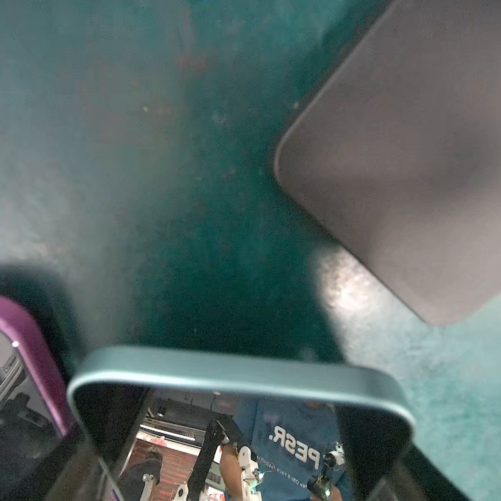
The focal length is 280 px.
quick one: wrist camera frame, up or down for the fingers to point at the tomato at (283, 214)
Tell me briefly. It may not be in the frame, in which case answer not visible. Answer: not visible
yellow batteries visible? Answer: No
